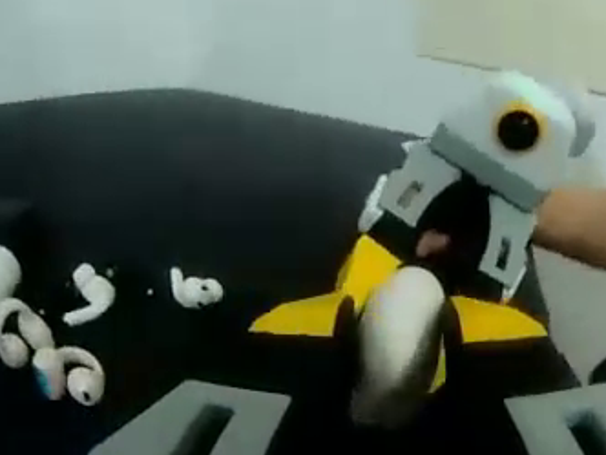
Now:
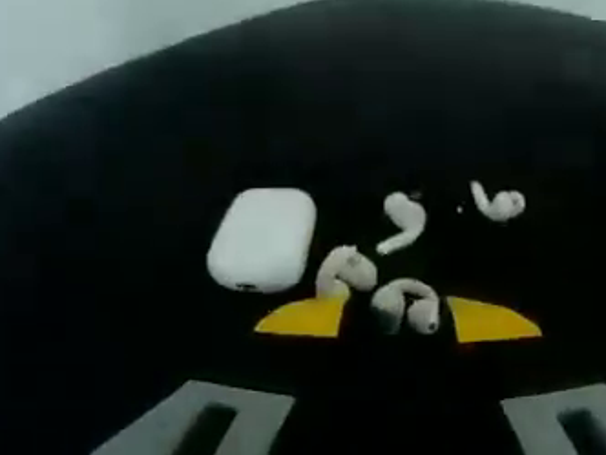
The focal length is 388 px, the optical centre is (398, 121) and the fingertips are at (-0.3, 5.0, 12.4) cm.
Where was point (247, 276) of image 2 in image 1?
out of view
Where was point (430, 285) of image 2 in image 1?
[97, 357]
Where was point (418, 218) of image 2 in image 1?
[106, 294]
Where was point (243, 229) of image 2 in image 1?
out of view
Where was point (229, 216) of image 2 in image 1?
out of view
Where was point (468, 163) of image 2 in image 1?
[184, 252]
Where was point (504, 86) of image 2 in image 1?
[252, 186]
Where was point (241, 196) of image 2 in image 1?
out of view
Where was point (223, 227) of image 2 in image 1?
out of view
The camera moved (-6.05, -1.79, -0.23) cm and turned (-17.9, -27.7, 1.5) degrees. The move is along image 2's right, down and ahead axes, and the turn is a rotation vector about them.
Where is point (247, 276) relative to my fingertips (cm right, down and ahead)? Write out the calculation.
In image 1: out of view, so can't triangulate
Estimated depth ≈ 14.0 cm
Right of the camera ≈ -6.2 cm
Down from the camera ≈ 6.3 cm
From the fingertips = (right, down, depth) - fingertips = (-6.2, 6.3, 14.0) - (-0.3, 5.0, 12.4) = (-5.9, 1.3, 1.6) cm
Would closing now pinch that exact spot? no
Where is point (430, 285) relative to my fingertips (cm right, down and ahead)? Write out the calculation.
In image 1: (97, 357)
Lens distortion: too large to triangulate
Estimated depth ≈ 15.4 cm
Right of the camera ≈ 1.3 cm
Down from the camera ≈ 7.0 cm
From the fingertips = (right, down, depth) - fingertips = (1.3, 7.0, 15.4) - (-0.3, 5.0, 12.4) = (1.6, 2.0, 3.0) cm
Would closing now pinch that exact spot? no
